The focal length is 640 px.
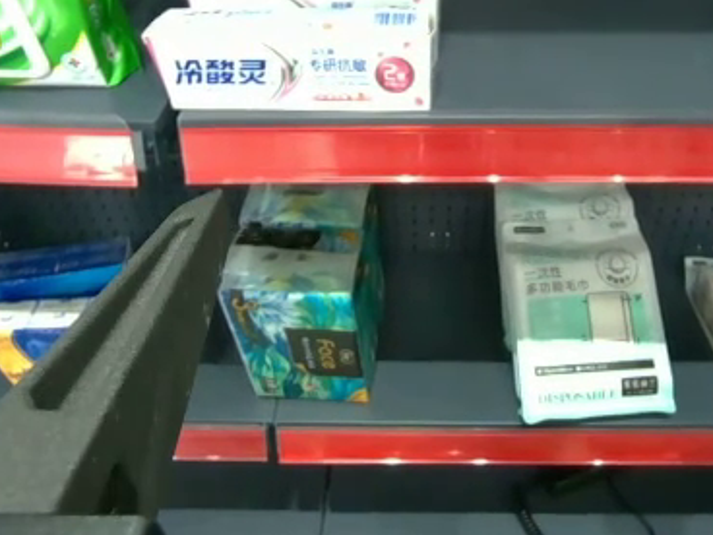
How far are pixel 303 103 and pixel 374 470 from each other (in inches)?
29.39

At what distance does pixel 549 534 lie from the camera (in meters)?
0.97

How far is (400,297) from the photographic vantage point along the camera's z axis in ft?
2.76

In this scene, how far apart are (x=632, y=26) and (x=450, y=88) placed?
0.20m

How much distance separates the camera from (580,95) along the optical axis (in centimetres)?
44.3

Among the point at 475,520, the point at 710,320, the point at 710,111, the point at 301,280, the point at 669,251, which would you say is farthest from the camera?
the point at 475,520

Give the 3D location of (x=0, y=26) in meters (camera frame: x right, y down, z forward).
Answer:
(-0.240, -0.165, 0.455)

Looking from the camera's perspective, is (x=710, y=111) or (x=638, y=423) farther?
(x=638, y=423)

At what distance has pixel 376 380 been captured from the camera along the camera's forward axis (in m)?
0.76

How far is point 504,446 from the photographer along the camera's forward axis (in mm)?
702

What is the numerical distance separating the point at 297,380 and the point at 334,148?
1.148 ft

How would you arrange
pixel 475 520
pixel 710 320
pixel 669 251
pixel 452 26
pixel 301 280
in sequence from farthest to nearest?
pixel 475 520
pixel 669 251
pixel 710 320
pixel 301 280
pixel 452 26

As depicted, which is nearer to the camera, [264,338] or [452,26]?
[452,26]

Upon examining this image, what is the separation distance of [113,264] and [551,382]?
501 mm

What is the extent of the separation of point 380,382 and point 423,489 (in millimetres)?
356

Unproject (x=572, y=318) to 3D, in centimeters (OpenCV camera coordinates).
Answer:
(24.4, 5.9, 69.8)

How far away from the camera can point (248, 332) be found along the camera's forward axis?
0.68m

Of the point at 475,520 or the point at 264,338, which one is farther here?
the point at 475,520

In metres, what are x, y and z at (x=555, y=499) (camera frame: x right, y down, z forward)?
(0.319, 0.373, 0.998)

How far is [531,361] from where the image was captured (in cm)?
69.0

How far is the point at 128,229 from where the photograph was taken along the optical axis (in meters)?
0.88

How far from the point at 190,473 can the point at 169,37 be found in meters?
0.81

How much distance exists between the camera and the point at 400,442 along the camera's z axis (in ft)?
2.35
